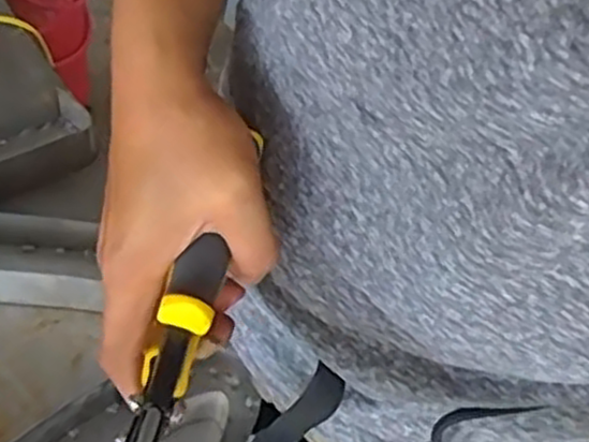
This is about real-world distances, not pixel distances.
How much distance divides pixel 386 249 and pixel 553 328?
76mm

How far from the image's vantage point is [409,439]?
1.600 ft

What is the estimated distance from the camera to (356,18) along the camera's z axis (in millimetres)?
284

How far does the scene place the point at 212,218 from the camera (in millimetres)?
336

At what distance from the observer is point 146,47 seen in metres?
0.357

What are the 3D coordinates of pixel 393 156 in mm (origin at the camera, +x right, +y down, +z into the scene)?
(35, -24, 303)

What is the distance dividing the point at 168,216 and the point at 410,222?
0.100m

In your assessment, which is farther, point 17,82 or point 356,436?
point 17,82

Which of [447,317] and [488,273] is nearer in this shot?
[488,273]

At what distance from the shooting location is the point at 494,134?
25.1 centimetres

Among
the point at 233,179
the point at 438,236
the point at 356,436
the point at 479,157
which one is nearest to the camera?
the point at 479,157

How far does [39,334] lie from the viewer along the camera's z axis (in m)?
0.683

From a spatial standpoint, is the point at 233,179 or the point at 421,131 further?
the point at 233,179

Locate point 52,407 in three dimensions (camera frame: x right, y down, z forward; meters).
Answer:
(-0.198, 0.152, 0.646)

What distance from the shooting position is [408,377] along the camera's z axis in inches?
15.96

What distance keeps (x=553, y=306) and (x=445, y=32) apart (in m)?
0.096

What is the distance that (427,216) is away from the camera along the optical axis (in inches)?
11.70

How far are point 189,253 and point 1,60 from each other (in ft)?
2.053

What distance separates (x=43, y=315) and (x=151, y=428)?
42.7 centimetres

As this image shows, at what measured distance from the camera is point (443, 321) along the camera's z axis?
32.8cm

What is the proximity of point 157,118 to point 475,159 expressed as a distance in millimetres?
143

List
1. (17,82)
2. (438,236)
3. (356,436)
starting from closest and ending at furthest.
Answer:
(438,236) → (356,436) → (17,82)

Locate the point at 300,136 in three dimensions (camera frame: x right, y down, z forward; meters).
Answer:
(0.002, -0.038, 0.364)
